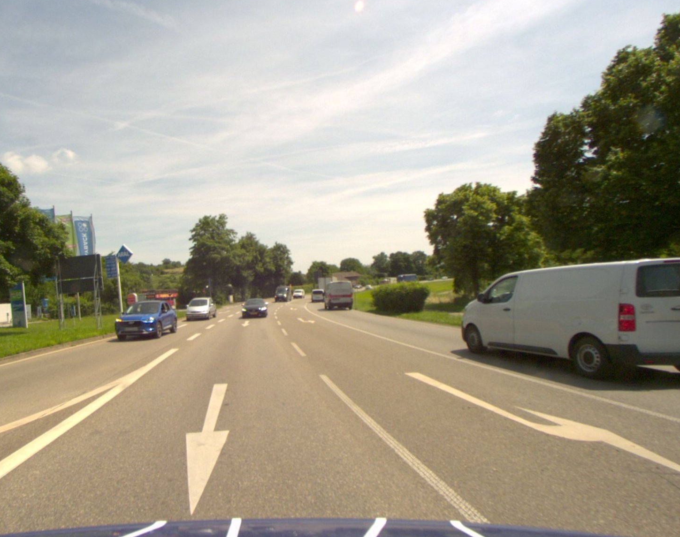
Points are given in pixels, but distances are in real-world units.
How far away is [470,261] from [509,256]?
9.16ft

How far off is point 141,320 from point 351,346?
884 centimetres

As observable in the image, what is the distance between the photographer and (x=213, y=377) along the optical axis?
885cm

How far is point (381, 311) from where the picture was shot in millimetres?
33469

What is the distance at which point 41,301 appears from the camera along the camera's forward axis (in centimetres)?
4779

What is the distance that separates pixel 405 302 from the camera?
2807cm

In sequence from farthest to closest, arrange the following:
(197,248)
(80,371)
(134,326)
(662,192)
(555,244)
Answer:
(197,248) → (555,244) → (134,326) → (662,192) → (80,371)

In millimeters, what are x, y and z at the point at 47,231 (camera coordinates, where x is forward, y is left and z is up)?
(21091, 16387, 2181)

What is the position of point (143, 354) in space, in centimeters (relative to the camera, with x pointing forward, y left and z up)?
(1271, 643, -278)

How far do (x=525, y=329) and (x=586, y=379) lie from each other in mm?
1229

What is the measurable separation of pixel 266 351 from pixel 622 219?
11070 mm

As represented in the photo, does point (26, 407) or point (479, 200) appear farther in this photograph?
point (479, 200)

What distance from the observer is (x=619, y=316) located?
736cm

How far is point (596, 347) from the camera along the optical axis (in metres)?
7.71

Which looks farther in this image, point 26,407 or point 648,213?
point 648,213

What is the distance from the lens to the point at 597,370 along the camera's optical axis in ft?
25.2

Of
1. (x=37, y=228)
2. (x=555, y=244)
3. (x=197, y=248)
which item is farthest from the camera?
(x=197, y=248)

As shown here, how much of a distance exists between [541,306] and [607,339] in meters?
1.38

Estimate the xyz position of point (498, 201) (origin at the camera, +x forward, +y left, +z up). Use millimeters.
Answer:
(33000, -10003, 4335)

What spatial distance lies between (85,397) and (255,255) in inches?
2812

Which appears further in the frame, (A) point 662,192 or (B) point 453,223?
(B) point 453,223

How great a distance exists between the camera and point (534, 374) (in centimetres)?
897

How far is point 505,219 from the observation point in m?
33.5
